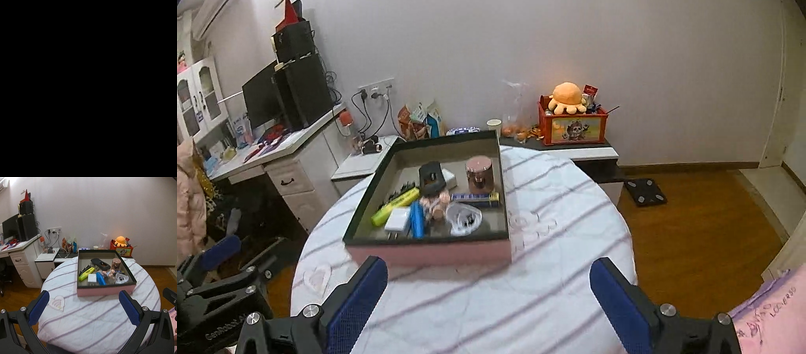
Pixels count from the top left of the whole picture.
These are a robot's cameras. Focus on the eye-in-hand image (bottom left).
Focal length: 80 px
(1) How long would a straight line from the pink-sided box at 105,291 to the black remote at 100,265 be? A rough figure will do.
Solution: A straight line from the pink-sided box at 105,291 to the black remote at 100,265 would be 14 cm long.
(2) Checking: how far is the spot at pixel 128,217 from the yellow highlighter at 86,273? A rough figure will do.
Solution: The spot at pixel 128,217 and the yellow highlighter at 86,273 are 124 cm apart.
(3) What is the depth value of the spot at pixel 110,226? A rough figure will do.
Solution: The depth of the spot at pixel 110,226 is 117 cm.
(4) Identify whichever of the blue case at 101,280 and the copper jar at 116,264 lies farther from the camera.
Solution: Of the blue case at 101,280 and the copper jar at 116,264, the camera is farther from the copper jar.
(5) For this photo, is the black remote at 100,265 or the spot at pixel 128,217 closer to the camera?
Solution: When the black remote at 100,265 and the spot at pixel 128,217 are compared by distance to the camera, the closer is the black remote at 100,265.
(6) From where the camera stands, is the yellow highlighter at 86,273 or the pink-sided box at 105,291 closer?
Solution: In the depth comparison of the yellow highlighter at 86,273 and the pink-sided box at 105,291, the closer one is the pink-sided box.
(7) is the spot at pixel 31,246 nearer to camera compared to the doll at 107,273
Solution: Nope
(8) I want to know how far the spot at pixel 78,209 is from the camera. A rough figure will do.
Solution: From where the picture was taken, the spot at pixel 78,209 is about 102 cm away.
